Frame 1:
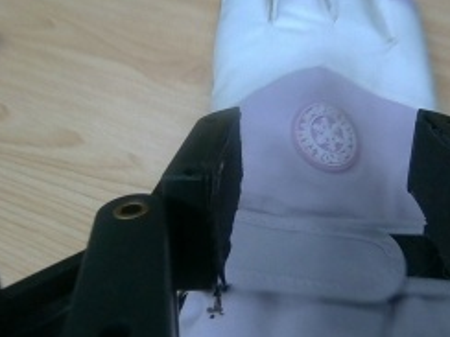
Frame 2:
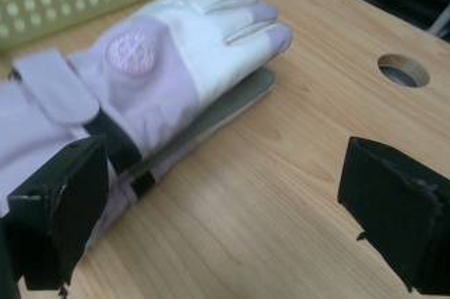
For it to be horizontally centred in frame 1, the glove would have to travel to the left.
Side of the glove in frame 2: left.
